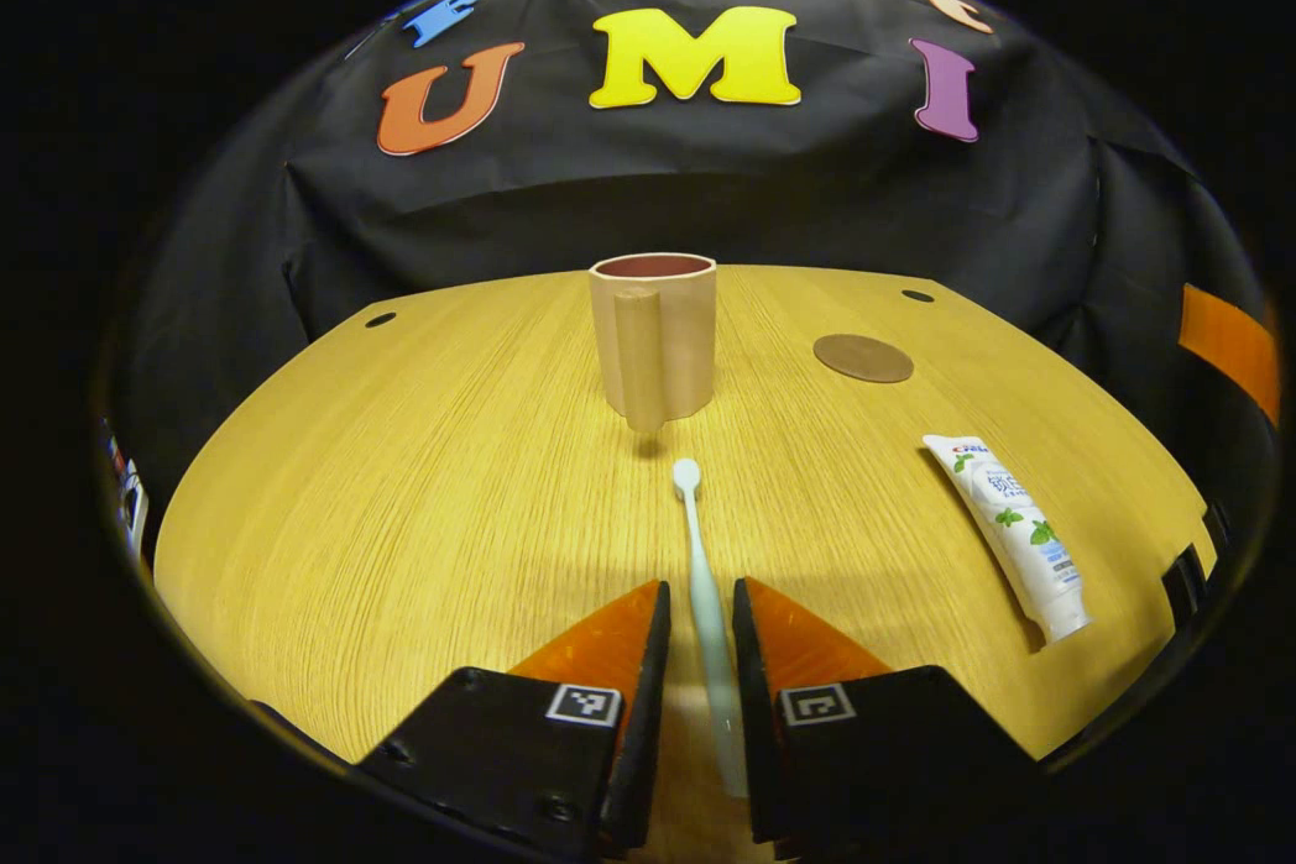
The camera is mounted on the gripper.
1. How wide is the beige cup, for grasping purposes? [meters]
0.068 m.
2. Report the point-to-point distance between the white toothpaste tube at pixel (1033, 556) and the round brown coaster at pixel (856, 355). [meters]
0.246 m.
3. I'm trying to tell which is farther from the camera, the round brown coaster or the toothbrush.
The round brown coaster.
